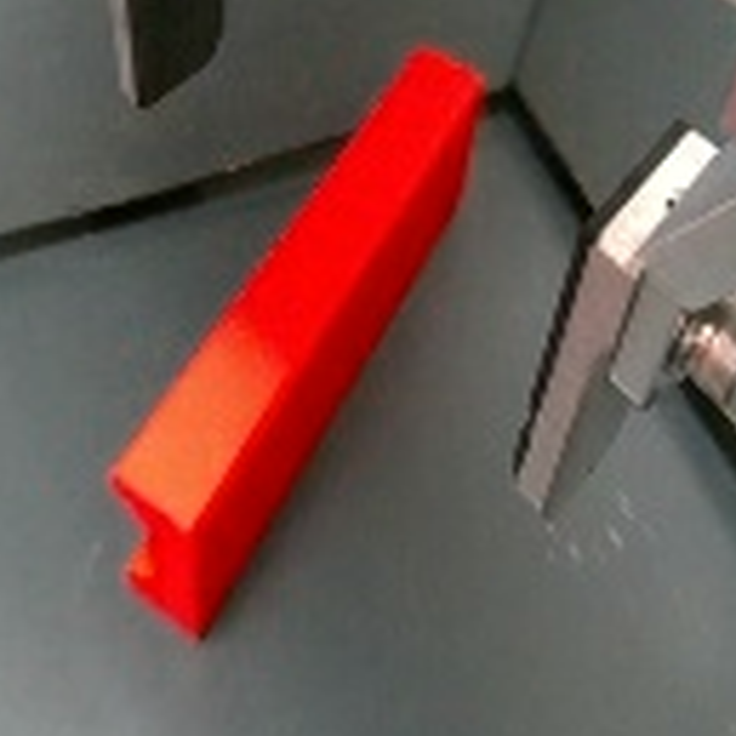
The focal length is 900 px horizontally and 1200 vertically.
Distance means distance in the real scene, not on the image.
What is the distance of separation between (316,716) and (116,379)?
0.10 metres

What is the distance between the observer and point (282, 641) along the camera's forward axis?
22.1 cm

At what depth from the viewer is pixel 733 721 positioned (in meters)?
0.22

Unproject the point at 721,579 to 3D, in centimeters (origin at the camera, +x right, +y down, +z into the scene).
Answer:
(9.3, 4.2, 24.4)

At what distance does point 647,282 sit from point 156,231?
210mm

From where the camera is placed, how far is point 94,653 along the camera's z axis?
21.4cm

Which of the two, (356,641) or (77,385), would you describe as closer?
(356,641)

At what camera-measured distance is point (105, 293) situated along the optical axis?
272 mm

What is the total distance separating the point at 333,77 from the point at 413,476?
11.3 cm

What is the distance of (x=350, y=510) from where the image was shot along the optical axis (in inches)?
9.56

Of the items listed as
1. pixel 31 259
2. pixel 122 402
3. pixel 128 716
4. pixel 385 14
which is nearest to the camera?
pixel 128 716

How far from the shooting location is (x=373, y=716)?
0.21 m

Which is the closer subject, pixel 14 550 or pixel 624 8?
pixel 14 550

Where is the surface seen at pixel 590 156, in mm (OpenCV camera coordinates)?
(73, -52, 306)

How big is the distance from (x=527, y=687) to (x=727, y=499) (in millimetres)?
77

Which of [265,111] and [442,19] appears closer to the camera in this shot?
[265,111]

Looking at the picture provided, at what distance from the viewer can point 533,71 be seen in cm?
32.8

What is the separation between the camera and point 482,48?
32.6 centimetres

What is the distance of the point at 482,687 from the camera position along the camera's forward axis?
0.725 ft

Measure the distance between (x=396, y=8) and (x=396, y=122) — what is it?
6.0 centimetres

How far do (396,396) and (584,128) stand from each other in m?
0.10

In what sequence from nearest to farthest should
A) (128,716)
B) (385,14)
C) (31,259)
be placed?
1. (128,716)
2. (31,259)
3. (385,14)

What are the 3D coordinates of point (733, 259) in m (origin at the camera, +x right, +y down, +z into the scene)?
(0.040, -0.009, 0.102)
